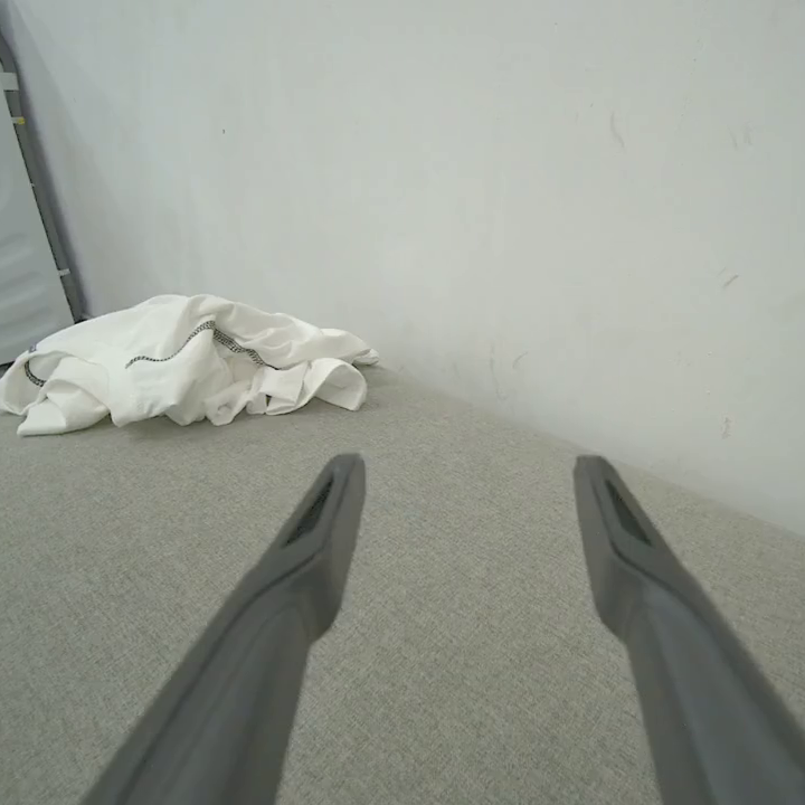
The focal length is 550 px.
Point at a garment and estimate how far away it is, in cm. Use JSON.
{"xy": [179, 361], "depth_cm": 40.4}
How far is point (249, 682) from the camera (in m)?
0.066
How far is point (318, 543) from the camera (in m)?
0.086
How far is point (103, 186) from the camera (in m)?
1.203
